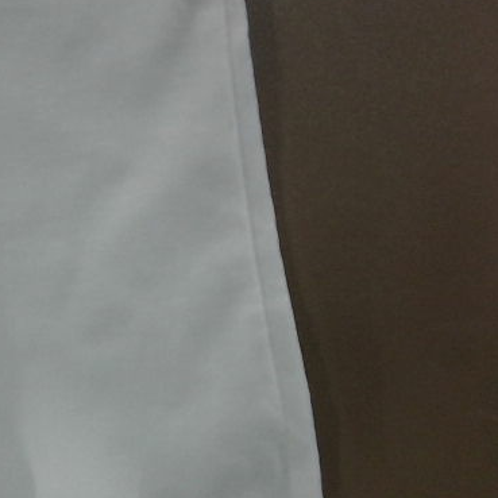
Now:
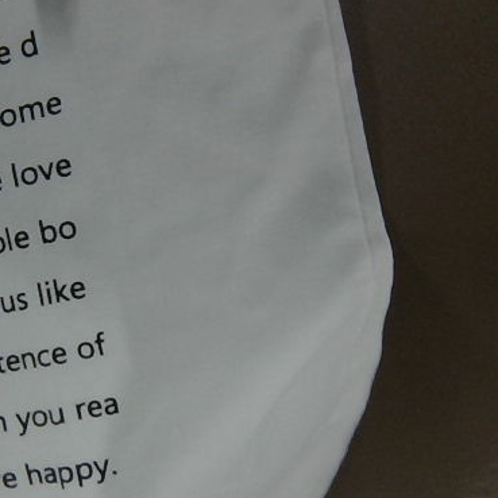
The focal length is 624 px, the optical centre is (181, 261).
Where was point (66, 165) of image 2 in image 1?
out of view
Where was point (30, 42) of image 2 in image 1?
out of view
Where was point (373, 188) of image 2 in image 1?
[265, 193]
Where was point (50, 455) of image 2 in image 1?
out of view
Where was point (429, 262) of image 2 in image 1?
[331, 296]
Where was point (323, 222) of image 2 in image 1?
[198, 232]
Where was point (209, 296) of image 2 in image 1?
[40, 321]
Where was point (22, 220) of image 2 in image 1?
out of view
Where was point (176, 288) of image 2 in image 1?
out of view
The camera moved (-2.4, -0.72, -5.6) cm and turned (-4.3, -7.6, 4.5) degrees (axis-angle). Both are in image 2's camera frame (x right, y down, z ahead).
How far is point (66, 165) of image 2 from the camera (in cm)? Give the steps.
Same point in image 1: out of view, so can't triangulate
Depth by eye ≈ 22.9 cm
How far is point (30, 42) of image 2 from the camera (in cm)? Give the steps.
Same point in image 1: out of view, so can't triangulate
Depth by eye ≈ 22.8 cm
